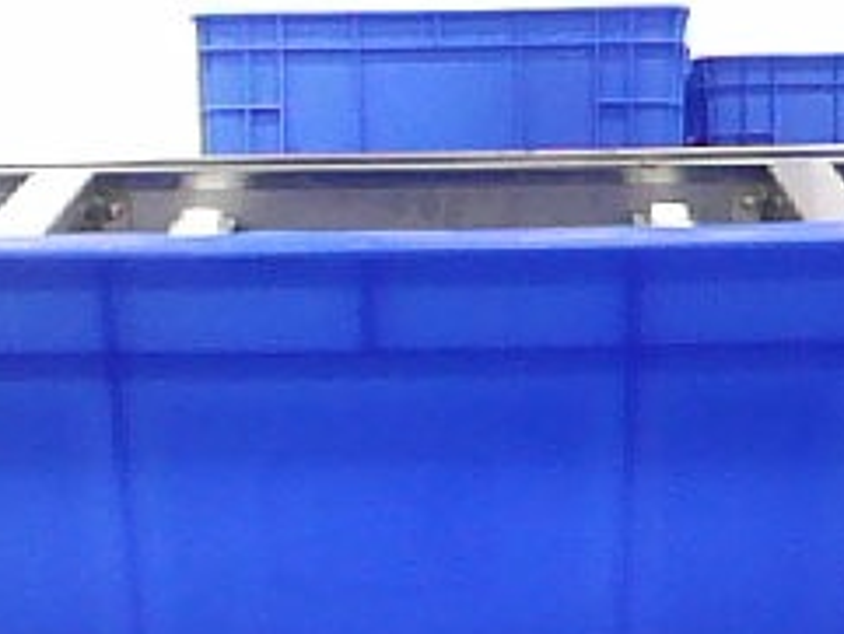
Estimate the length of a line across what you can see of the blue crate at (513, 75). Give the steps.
Real span ~ 42.6 cm
Opposite edges: (202, 85), (685, 77)
Span in pixels = sqrt((685 - 202)**2 + (85 - 77)**2) = 483 px
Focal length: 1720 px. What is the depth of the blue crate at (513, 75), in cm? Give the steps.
Depth = focal length * real span / span in pixels = 1720 * 42.6 / 483 = 151.7 cm
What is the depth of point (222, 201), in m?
1.145
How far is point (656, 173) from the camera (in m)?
1.142
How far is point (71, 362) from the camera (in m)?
0.464
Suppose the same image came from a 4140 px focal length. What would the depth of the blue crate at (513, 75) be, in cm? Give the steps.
Depth = focal length * real span / span in pixels = 4140 * 42.6 / 483 = 365.1 cm
